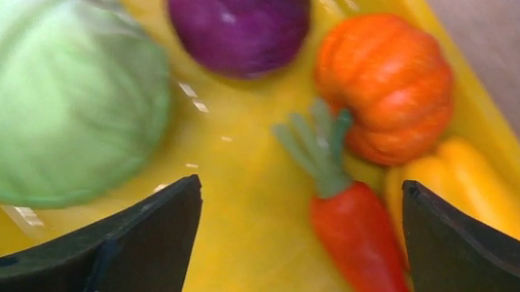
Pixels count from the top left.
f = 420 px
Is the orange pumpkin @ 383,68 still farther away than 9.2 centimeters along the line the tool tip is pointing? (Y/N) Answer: N
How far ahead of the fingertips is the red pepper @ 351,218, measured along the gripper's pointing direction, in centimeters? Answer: I'd say 3.3 centimeters.
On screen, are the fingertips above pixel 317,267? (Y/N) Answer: Y.
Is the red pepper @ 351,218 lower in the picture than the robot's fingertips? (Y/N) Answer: Y.
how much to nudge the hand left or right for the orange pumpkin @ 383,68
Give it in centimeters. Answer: Around 3.7 centimeters to the right.
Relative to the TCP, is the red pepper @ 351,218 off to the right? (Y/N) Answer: Y
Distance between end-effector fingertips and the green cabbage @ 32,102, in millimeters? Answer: It's 98 millimeters.
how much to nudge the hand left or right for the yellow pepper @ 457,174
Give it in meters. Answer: 0.082 meters to the right or so.
